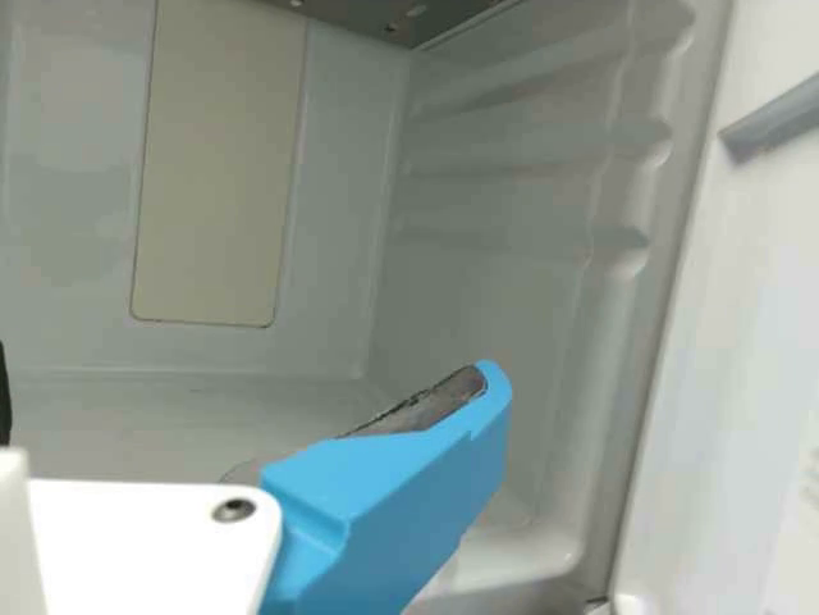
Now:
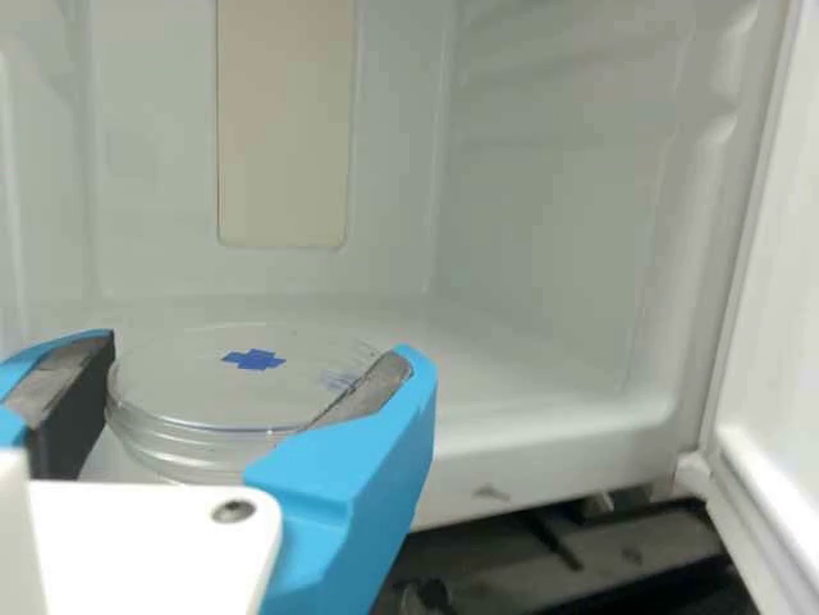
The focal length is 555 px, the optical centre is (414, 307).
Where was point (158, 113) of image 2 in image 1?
[76, 178]
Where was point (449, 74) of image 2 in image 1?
[394, 164]
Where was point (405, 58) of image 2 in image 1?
[348, 144]
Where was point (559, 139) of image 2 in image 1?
[488, 244]
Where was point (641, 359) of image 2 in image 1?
[552, 493]
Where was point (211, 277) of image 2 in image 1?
[117, 352]
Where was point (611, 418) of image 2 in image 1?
[510, 566]
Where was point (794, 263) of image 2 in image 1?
[696, 421]
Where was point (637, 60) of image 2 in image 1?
[561, 180]
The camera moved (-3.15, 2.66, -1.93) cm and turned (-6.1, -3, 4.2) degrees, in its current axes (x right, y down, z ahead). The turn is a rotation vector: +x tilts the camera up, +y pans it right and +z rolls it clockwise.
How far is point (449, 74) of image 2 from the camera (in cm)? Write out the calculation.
Match in image 1: (394, 164)
Lens distortion: small
Without the rotation = (394, 164) rotated by (6.1, 3, -4.2) degrees = (410, 100)
Shift in x = 410 − 449 = -39 px
Pixels from centre = 410 − 414 = -4 px
Depth = (focal length × move right − pixels from centre × move ahead) ÷ shift = (555 × (-3.15) − (-4) × (-1.93)) ÷ (-39) = (-1748.25 − 7.72) ÷ (-39) = -1755.97 ÷ (-39) = 45.0 cm
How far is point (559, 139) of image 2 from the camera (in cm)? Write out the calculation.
Match in image 1: (488, 244)
Lens distortion: small
Without the rotation = (488, 244) rotated by (6.1, 3, -4.2) degrees = (512, 176)
Shift in x = 512 − 559 = -47 px
Pixels from centre = 512 − 414 = 98 px
Depth = (focal length × move right − pixels from centre × move ahead) ÷ shift = (555 × (-3.15) − 98 × (-1.93)) ÷ (-47) = (-1748.25 − (-189.14)) ÷ (-47) = -1559.11 ÷ (-47) = 33.2 cm
